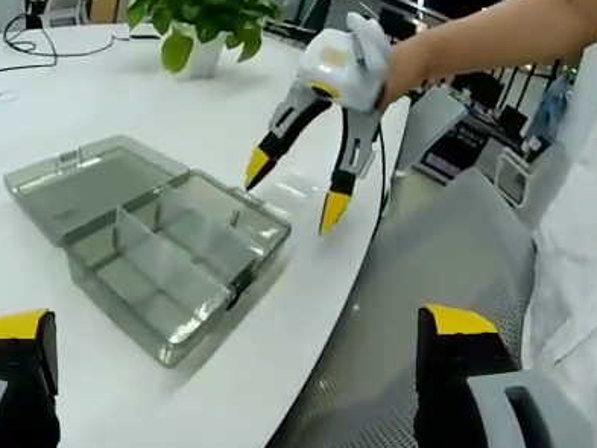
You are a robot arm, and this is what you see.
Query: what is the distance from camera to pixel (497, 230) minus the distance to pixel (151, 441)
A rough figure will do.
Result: I'd say 10 cm.
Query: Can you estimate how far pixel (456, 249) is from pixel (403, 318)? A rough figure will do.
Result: Best guess: 8 cm.
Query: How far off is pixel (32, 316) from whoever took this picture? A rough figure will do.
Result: I'd estimate 8 cm.
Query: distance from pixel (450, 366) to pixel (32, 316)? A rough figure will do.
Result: 13 cm or so.
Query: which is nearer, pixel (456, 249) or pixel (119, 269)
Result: Pretty sure it's pixel (119, 269).
